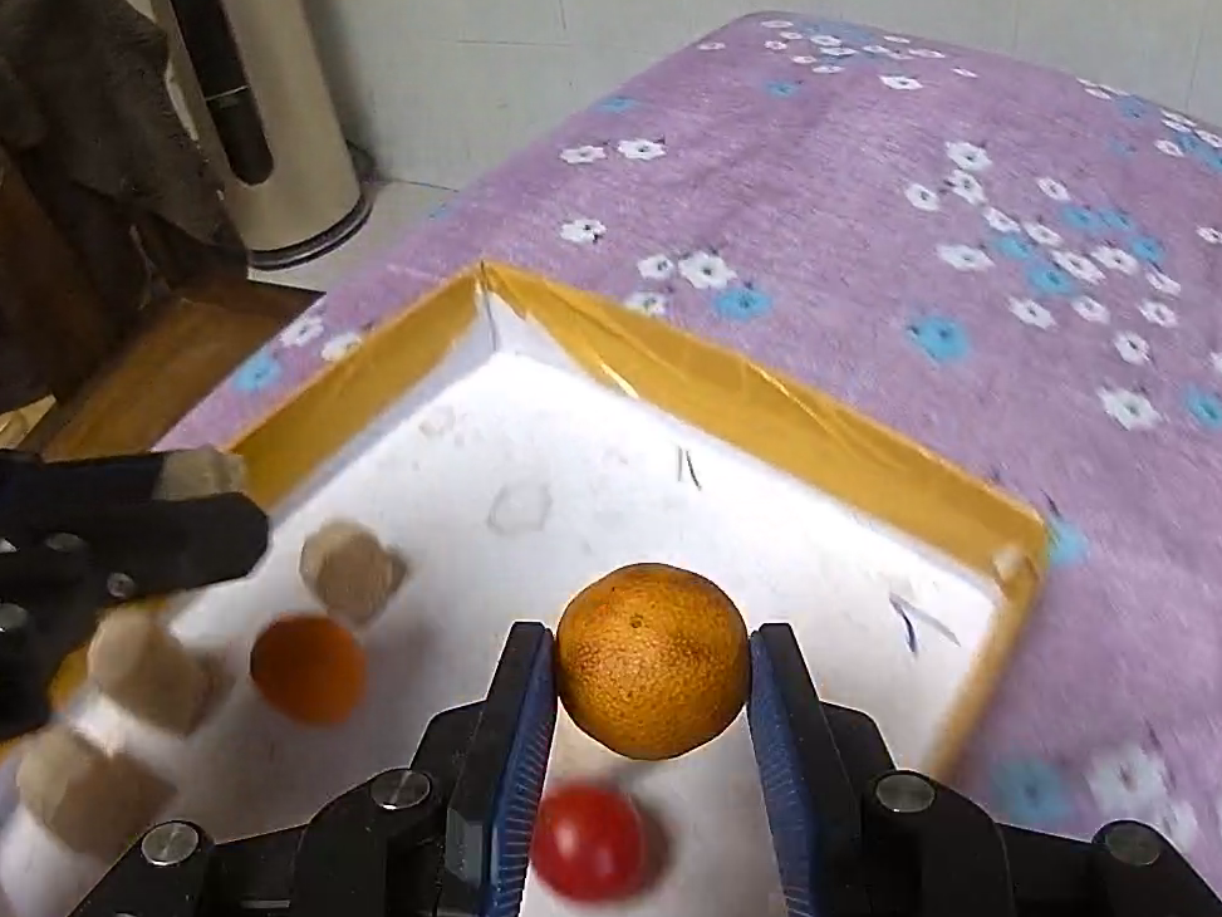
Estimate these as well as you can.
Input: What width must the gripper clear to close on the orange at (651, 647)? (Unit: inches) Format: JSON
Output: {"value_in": 1.1}
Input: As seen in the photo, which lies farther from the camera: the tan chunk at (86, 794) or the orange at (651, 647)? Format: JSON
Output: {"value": "tan chunk"}
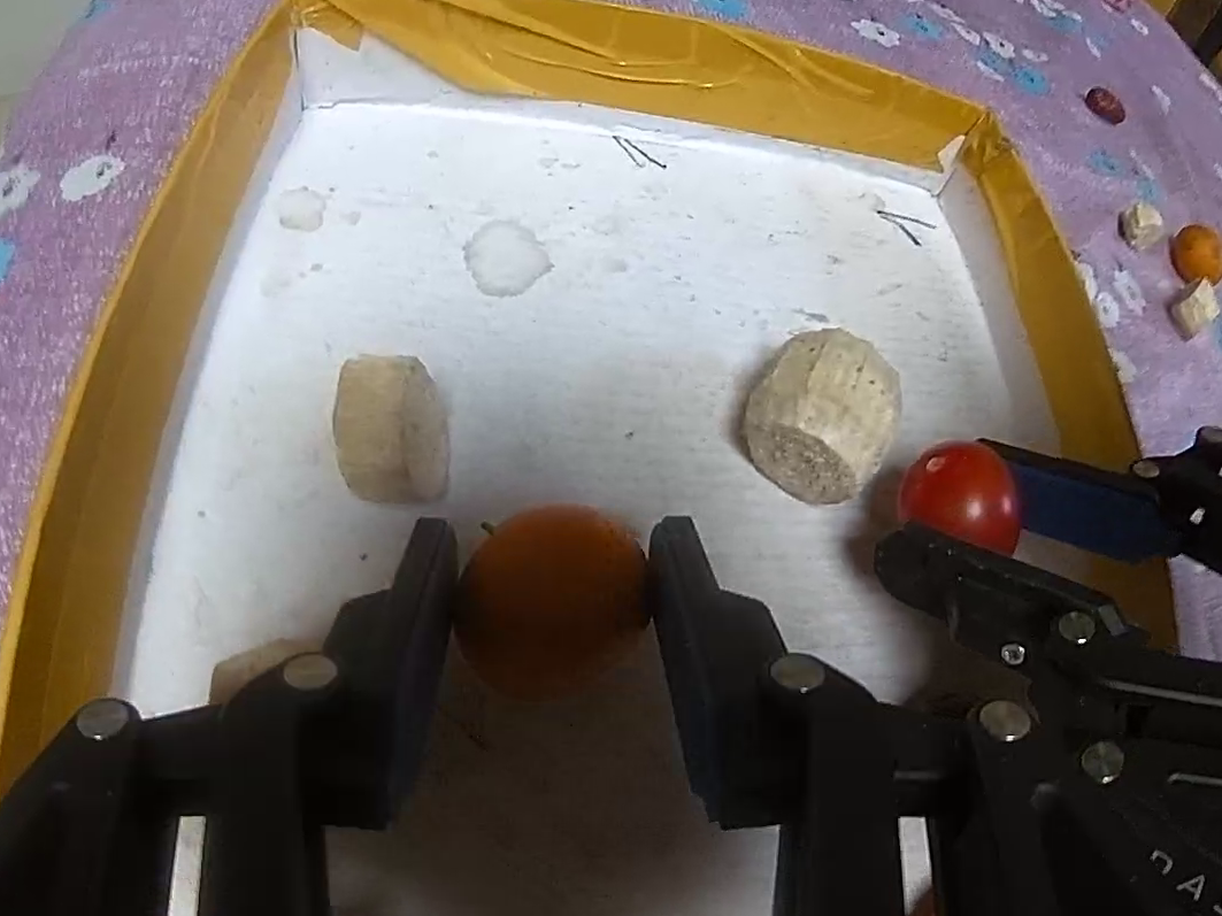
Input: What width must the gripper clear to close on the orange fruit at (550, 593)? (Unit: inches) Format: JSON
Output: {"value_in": 1.3}
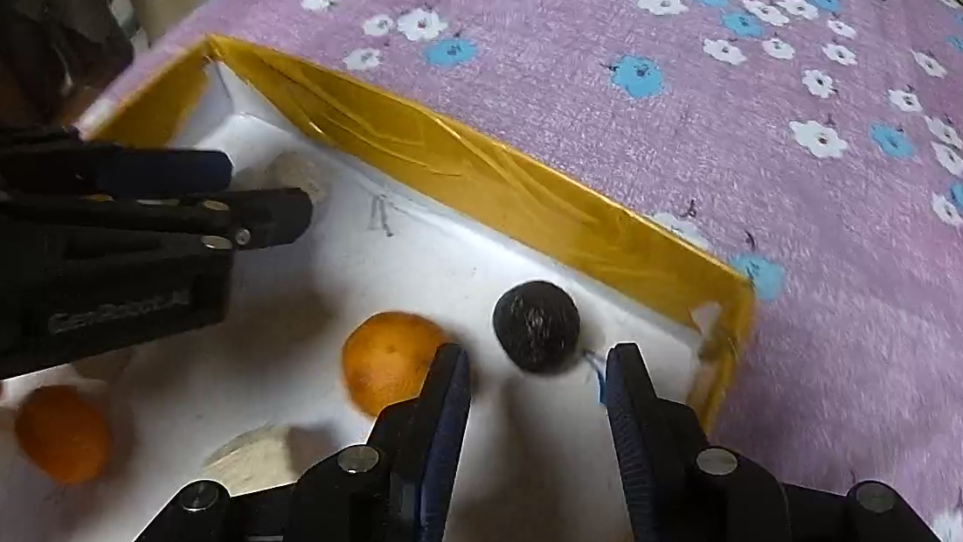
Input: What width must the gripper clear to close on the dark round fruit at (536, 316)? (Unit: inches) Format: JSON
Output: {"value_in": 0.9}
